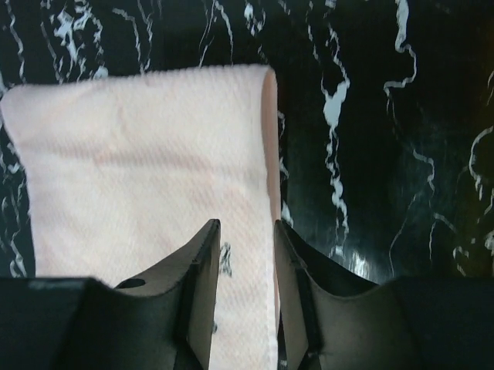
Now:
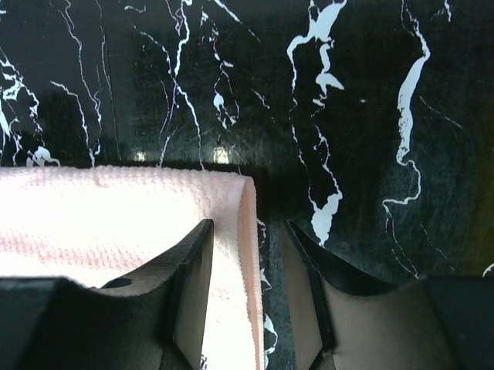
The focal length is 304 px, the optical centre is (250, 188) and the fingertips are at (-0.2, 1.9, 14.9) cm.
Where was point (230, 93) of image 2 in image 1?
[258, 2]
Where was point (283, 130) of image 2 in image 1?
[301, 31]
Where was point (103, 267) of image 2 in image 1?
[146, 164]
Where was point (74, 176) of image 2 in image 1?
[129, 80]
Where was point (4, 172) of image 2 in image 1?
[72, 84]
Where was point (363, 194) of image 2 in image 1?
[367, 80]
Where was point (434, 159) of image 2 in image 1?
[428, 41]
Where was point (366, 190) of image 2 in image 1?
[369, 76]
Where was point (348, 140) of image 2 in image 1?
[354, 34]
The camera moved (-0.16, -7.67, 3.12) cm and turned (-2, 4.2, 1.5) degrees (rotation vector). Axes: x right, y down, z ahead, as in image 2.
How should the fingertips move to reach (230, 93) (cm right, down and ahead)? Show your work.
Same point in image 1: (258, 2)
Lens distortion: small
Corrected for the turn = (258, 2) rotated by (2, -4.2, -1.5) degrees = (230, -13)
Parallax in y = -13 - 93 = -106 px
Pixels from centre = -13 - 188 = -201 px
Depth = (focal length · move down - pixels from centre · move ahead) / parallax = (304 · (-7.67) - (-201) · 3.12) / (-106) = (-2331.68 - (-627.12)) / (-106) = -1704.56 / (-106) = 16.1 cm
Right of the camera = (x - centre x) · depth / focal length = (230 - 250) · 16.1 / 304 = -1.1 cm
Down from the camera = (y - centre y) · depth / focal length = (93 - 188) · 16.1 / 304 = -5.0 cm
From the fingertips = (right, down, depth) - fingertips = (-1.1, -5.0, 16.1) - (-0.2, 1.9, 14.9) = (-0.9, -6.9, 1.2) cm
Would the fingertips close on that exact spot? no
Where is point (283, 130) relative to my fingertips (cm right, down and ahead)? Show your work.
Same point in image 1: (301, 31)
Lens distortion: small
Corrected for the turn = (301, 31) rotated by (2, -4.2, -1.5) degrees = (275, 18)
Parallax in y = 18 - 130 = -112 px
Pixels from centre = 18 - 188 = -170 px
Depth = (focal length · move down - pixels from centre · move ahead) / parallax = (304 · (-7.67) - (-170) · 3.12) / (-112) = (-2331.68 - (-530.4)) / (-112) = -1801.28 / (-112) = 16.1 cm
Right of the camera = (x - centre x) · depth / focal length = (283 - 250) · 16.1 / 304 = 1.7 cm
Down from the camera = (y - centre y) · depth / focal length = (130 - 188) · 16.1 / 304 = -3.1 cm
From the fingertips = (right, down, depth) - fingertips = (1.7, -3.1, 16.1) - (-0.2, 1.9, 14.9) = (1.9, -5.0, 1.2) cm
Would the fingertips close on that exact spot? no
